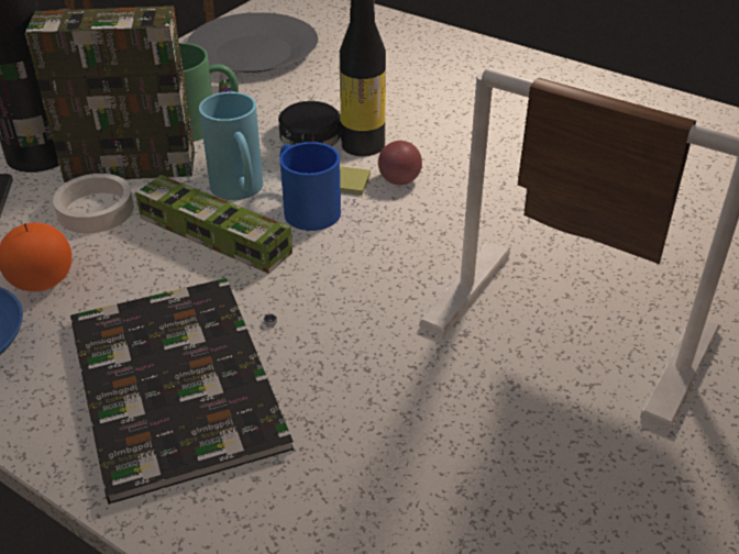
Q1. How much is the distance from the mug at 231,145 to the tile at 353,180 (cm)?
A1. 16.5 centimetres.

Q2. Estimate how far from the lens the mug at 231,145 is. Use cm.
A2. 110.6 centimetres.

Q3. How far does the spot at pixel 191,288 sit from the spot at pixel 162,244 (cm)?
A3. 10.7 centimetres.

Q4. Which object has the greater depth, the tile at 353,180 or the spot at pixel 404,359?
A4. The tile at 353,180.

